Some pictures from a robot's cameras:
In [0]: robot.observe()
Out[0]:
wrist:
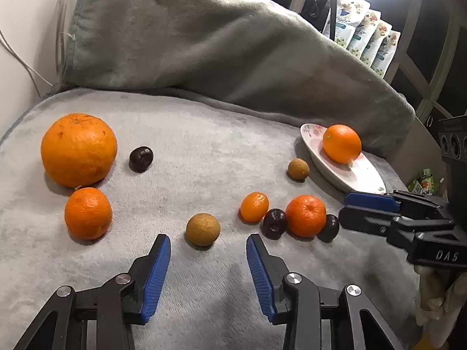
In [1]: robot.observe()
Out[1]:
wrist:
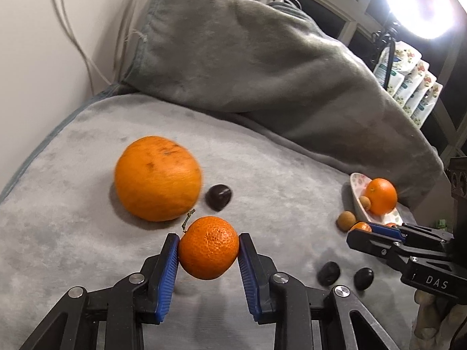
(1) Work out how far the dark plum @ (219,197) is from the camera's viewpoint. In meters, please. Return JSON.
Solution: {"result_m": 0.191}
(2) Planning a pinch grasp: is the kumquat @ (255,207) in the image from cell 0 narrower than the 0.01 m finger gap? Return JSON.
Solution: {"result": false}
